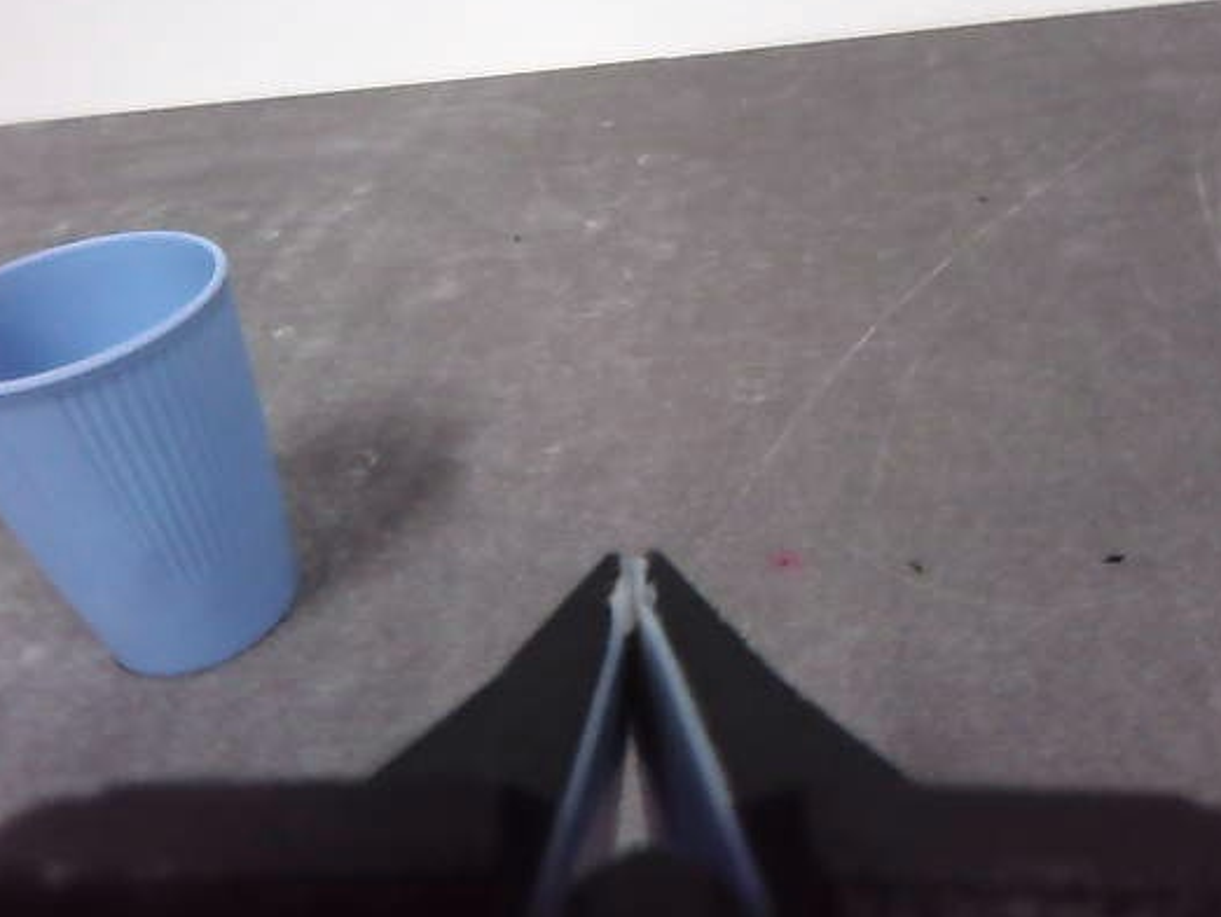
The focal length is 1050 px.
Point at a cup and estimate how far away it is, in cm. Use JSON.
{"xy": [83, 377], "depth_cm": 23.5}
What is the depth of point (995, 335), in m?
0.391
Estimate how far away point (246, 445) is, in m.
0.277
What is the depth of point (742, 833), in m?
0.073
